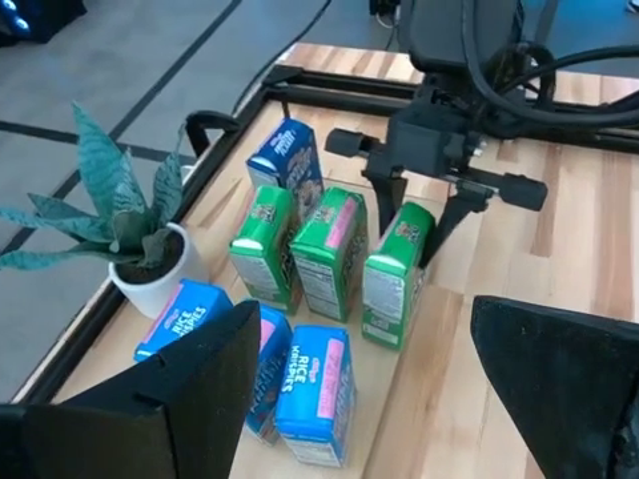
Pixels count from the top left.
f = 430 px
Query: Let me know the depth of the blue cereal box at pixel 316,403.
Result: 28.4 cm
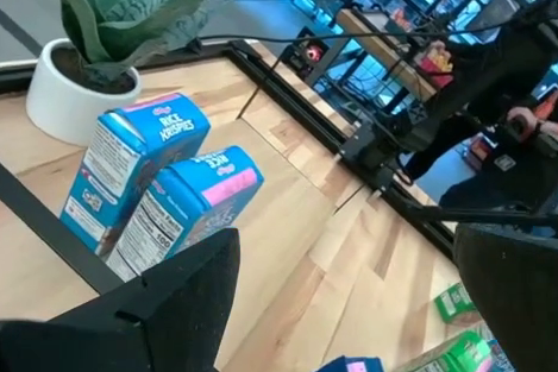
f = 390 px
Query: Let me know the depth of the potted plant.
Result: 32.4 cm
